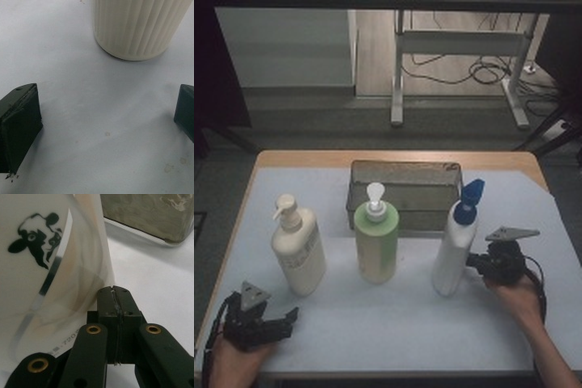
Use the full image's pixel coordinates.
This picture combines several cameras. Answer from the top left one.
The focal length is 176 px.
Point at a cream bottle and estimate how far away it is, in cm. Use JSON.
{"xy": [137, 27], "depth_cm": 9.7}
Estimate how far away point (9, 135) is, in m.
0.064
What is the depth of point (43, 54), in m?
0.124
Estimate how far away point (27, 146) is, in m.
0.077
